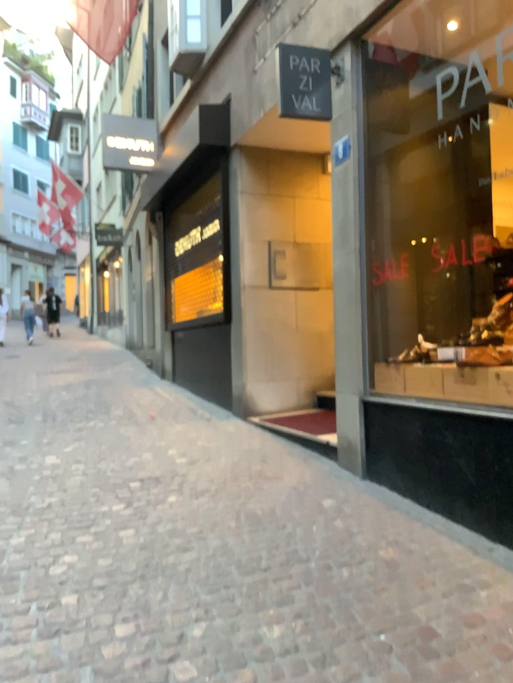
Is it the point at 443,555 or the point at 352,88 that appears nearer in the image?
the point at 443,555

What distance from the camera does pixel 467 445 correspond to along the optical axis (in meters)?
3.08

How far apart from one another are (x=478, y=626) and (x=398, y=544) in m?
0.71

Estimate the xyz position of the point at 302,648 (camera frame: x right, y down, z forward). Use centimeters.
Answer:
(17, 113, 207)

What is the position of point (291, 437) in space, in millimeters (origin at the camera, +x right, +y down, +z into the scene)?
(309, 895, 4965)

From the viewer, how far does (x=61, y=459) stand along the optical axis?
14.3ft

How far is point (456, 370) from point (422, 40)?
249 centimetres

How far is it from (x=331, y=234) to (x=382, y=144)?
75 cm

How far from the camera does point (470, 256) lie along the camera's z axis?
4.41 meters

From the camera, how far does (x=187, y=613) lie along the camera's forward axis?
2.29m

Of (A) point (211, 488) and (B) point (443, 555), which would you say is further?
(A) point (211, 488)

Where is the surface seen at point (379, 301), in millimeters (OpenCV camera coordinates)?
(874, -230, 4055)

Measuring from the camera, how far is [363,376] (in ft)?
13.3

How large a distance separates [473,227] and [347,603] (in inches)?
123

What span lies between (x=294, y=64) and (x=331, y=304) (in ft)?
5.67

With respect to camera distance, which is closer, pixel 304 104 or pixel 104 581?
pixel 104 581

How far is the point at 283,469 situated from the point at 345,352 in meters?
0.96

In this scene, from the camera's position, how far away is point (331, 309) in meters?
4.30

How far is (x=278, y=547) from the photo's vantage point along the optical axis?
289 cm

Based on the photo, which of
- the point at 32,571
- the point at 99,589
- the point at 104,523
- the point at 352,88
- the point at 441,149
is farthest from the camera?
the point at 441,149

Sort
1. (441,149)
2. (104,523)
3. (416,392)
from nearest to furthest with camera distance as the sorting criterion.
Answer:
1. (104,523)
2. (416,392)
3. (441,149)

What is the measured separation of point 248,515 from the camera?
332 cm

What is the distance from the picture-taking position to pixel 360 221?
4.05m
